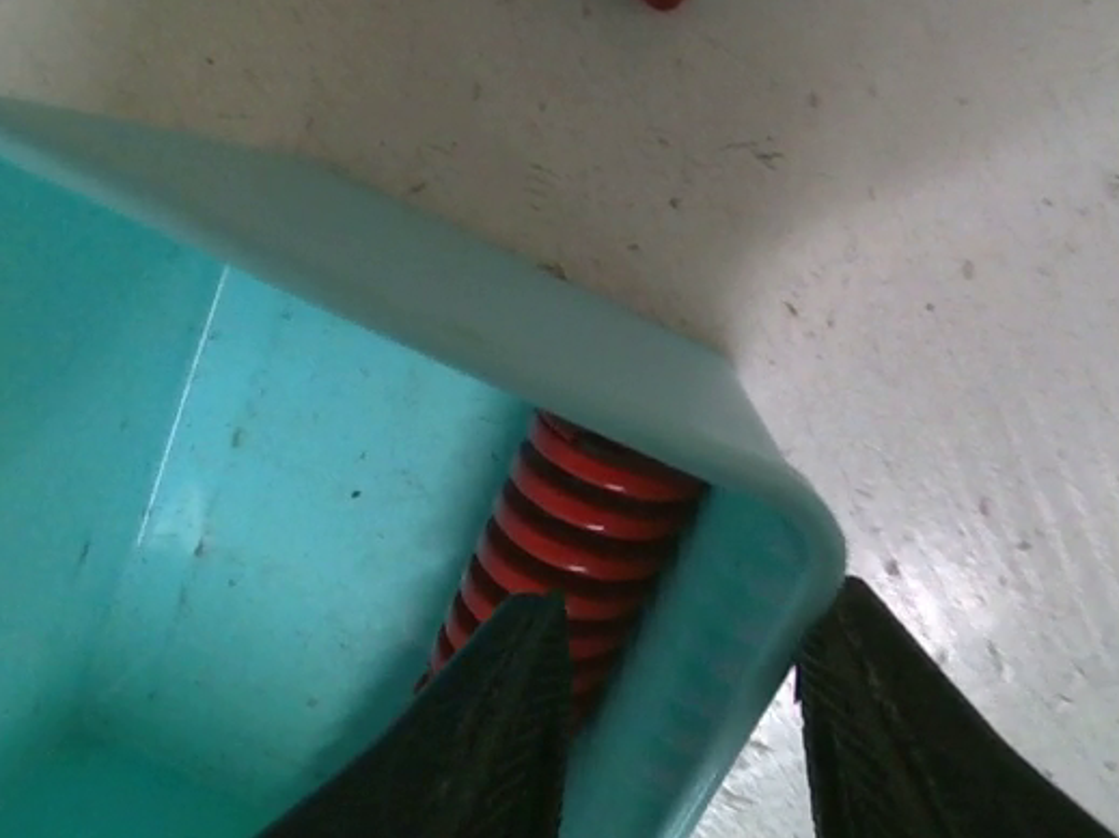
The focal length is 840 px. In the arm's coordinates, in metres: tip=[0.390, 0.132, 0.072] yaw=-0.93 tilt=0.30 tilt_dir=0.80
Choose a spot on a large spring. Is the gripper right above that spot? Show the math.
Large spring: pixel (589, 537)
Going straight down, the gripper lands at: (677, 529)
Error right in the picture ≈ -0.012 m
Error up in the picture ≈ -0.001 m
Picture right, in the arm's axes = (cos(yaw), sin(yaw)) = (cos(-0.93), sin(-0.93)) = (0.598, -0.802)
Picture up, in the arm's axes = (-sin(yaw), cos(yaw)) = (0.802, 0.598)
Move = error right * picture right + error up * picture up = -0.012 * (0.598, -0.802) + (-0.001) * (0.802, 0.598) = (-0.008, 0.009) m
New position = tip + move = (0.390, 0.132) + (-0.008, 0.009) = (0.382, 0.141) m
Length of the move = sqrt((-0.008)^2 + 0.009^2) = 0.012 m
Lined up (within 0.02 m)? 0.012 < 0.02, so yes
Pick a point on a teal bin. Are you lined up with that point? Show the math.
Teal bin: pixel (233, 533)
Going straight down, the gripper lands at: (677, 529)
Error right in the picture ≈ -0.085 m
Error up in the picture ≈ -0.014 m
Picture right, in the arm's axes = (cos(yaw), sin(yaw)) = (cos(-0.93), sin(-0.93)) = (0.598, -0.802)
Picture up, in the arm's axes = (-sin(yaw), cos(yaw)) = (0.802, 0.598)
Move = error right * picture right + error up * picture up = -0.085 * (0.598, -0.802) + (-0.014) * (0.802, 0.598) = (-0.062, 0.060) m
New position = tip + move = (0.390, 0.132) + (-0.062, 0.060) = (0.328, 0.192) m
Length of the move = sqrt((-0.062)^2 + 0.060^2) = 0.086 m
Lined up (within 0.02 m)? 0.086 >= 0.02, so no
